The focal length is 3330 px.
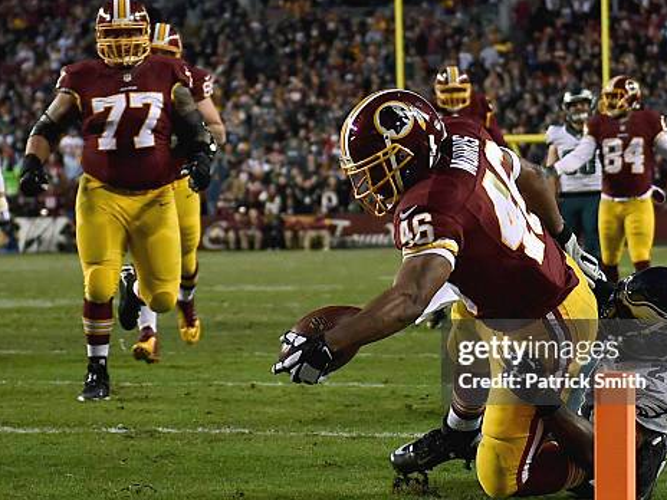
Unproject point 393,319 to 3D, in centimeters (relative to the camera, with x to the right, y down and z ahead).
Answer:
(15, 17, 812)

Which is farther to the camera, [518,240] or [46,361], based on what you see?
[46,361]

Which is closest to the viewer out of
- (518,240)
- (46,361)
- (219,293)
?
(518,240)

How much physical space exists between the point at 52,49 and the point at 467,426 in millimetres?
46413

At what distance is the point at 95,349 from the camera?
50.4ft

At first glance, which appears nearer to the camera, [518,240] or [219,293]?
[518,240]

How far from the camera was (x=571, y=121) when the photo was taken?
89.2 feet

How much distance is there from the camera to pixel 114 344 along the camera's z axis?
2101 centimetres

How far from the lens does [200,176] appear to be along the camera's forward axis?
637 inches

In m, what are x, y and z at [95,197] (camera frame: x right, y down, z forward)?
(-1.12, -0.25, 15.68)

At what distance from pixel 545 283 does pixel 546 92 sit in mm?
40492

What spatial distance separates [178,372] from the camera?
57.2ft

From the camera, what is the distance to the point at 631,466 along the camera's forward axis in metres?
8.53

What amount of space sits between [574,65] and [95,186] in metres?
34.8

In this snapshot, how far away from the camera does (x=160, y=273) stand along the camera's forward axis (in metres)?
16.1

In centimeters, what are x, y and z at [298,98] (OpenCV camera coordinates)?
(-56, -242, 5305)

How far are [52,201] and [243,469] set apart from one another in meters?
37.3

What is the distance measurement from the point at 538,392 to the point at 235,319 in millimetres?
14680

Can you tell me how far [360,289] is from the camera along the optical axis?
29435 millimetres

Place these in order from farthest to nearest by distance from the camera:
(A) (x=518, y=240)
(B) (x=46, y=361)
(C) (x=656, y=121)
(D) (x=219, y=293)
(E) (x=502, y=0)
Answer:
(E) (x=502, y=0), (D) (x=219, y=293), (C) (x=656, y=121), (B) (x=46, y=361), (A) (x=518, y=240)

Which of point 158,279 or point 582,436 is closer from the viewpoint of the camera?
point 582,436

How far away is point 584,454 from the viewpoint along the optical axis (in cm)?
962

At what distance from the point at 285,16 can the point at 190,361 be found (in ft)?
126
